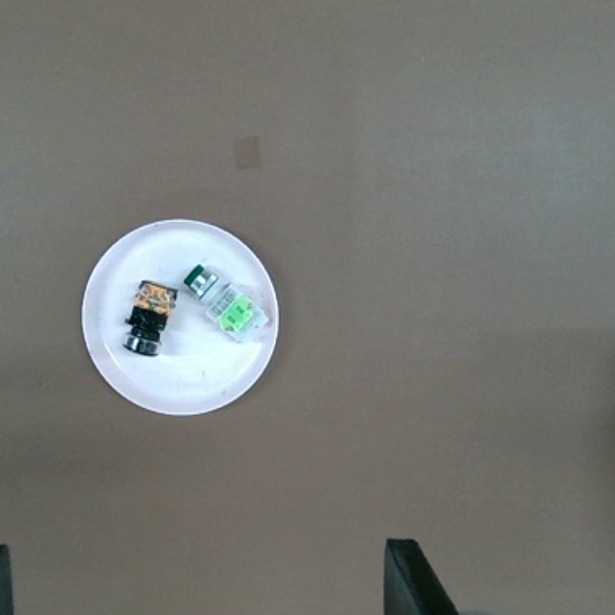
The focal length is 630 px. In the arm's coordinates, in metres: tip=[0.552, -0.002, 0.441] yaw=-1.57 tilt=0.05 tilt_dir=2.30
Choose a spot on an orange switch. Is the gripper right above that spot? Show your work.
Orange switch: at (146, 317)
Going straight down, the gripper lands at: (248, 327)
Error right in the image ≈ -0.094 m
Error up in the image ≈ 0.011 m
Image right, in the arm's axes = (cos(yaw), sin(yaw)) = (cos(-1.57), sin(-1.57)) = (0.001, -1.000)
Image up, in the arm's axes = (-sin(yaw), cos(yaw)) = (1.000, 0.001)
Move = error right × image right + error up × image up = -0.094 × (0.001, -1.000) + 0.011 × (1.000, 0.001) = (0.011, 0.094) m
Goal = tip + move = (0.552, -0.002) + (0.011, 0.094) = (0.563, 0.092) m
Distance to move = √(0.011² + 0.094²) = 0.095 m
Lined up (within 0.02 m)? 0.095 ≥ 0.02, so no
